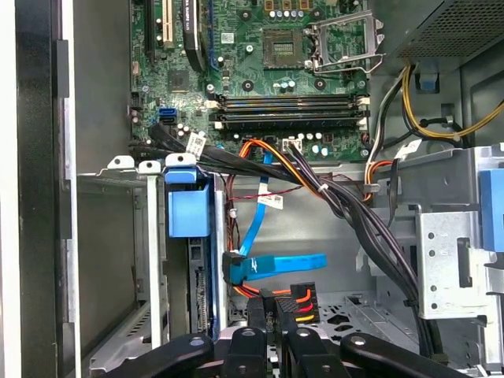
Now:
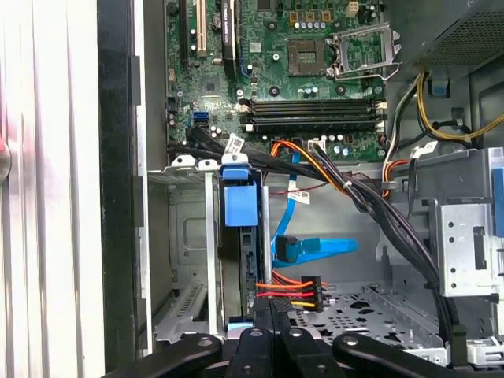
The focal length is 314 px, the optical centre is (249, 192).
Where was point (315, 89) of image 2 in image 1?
[292, 83]
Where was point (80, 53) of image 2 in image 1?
hidden
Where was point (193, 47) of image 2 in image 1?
[158, 38]
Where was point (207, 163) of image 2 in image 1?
[149, 165]
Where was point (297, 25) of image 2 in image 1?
[272, 14]
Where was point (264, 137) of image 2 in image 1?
[236, 135]
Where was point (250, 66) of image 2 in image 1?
[220, 58]
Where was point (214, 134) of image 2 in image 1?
[181, 132]
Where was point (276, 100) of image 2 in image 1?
[250, 95]
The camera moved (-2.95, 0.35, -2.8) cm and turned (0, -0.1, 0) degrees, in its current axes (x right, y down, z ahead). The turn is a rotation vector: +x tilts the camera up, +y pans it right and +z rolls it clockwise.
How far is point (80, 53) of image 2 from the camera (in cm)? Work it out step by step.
Same point in image 1: hidden, so can't triangulate
Estimated depth ≈ 36.9 cm
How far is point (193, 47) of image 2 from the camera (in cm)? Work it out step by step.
Same point in image 1: (158, 38)
Lens distortion: small
Corrected for the turn = (158, 38) rotated by (0, 0.1, 0) degrees = (159, 38)
Shift in x = 159 − 193 = -34 px
Pixels from centre = 159 − 249 = -90 px
Depth = (focal length × move right − pixels from centre × move ahead) ÷ shift = (314 × (-2.95) − (-90) × (-2.8)) ÷ (-34) = (-926.3 − 252) ÷ (-34) = -1178.3 ÷ (-34) = 34.7 cm
